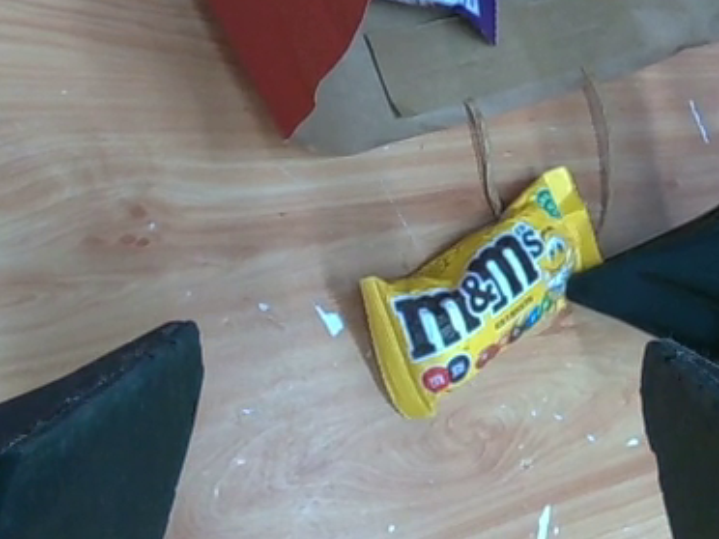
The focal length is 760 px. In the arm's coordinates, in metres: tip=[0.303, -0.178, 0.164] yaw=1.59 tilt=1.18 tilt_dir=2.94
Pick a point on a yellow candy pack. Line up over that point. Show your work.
Yellow candy pack: pixel (445, 317)
Going straight down, the gripper lands at: (230, 393)
Gap right in the picture ≈ 0.074 m
Gap up in the picture ≈ 0.032 m
Picture right, in the arm's axes = (cos(yaw), sin(yaw)) = (cos(1.59), sin(1.59)) = (-0.019, 1.000)
Picture up, in the arm's axes = (-sin(yaw), cos(yaw)) = (-1.000, -0.019)
Move = gap right · picture right + gap up · picture up = 0.074 · (-0.019, 1.000) + 0.032 · (-1.000, -0.019) = (-0.033, 0.073) m
Goal = tip + move = (0.303, -0.178) + (-0.033, 0.073) = (0.270, -0.105) m
Length of the move = √((-0.033)² + 0.073²) = 0.080 m
Lined up already (within 0.02 m)? 0.080 ≥ 0.02, so no
